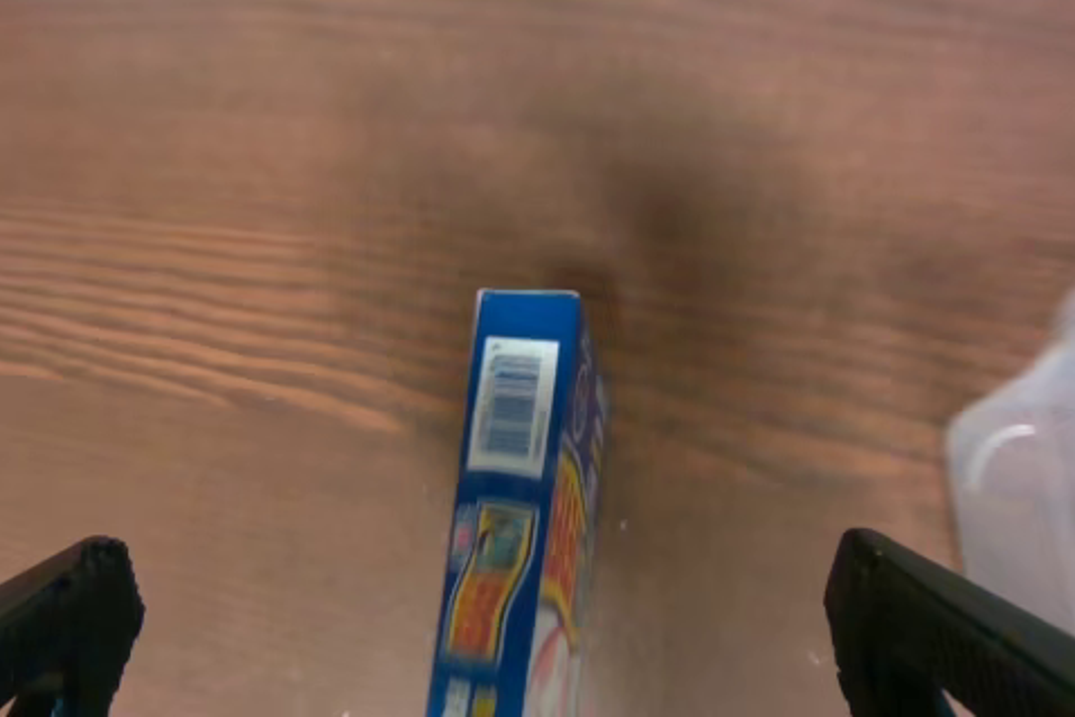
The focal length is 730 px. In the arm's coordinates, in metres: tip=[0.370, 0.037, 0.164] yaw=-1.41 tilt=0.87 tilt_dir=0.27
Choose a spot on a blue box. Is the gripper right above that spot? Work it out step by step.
Blue box: at (527, 502)
Going straight down, the gripper lands at: (499, 595)
Gap right in the picture: about 0.007 m
Gap up in the picture: about 0.020 m
Picture right, in the arm's axes = (cos(yaw), sin(yaw)) = (cos(-1.41), sin(-1.41)) = (0.160, -0.987)
Picture up, in the arm's axes = (-sin(yaw), cos(yaw)) = (0.987, 0.160)
Move = gap right * picture right + gap up * picture up = 0.007 * (0.160, -0.987) + 0.020 * (0.987, 0.160) = (0.021, -0.004) m
New position = tip + move = (0.370, 0.037) + (0.021, -0.004) = (0.391, 0.033) m
Distance to move = sqrt(0.021^2 + (-0.004)^2) = 0.021 m
Lined up (within 0.02 m)? 0.021 >= 0.02, so no
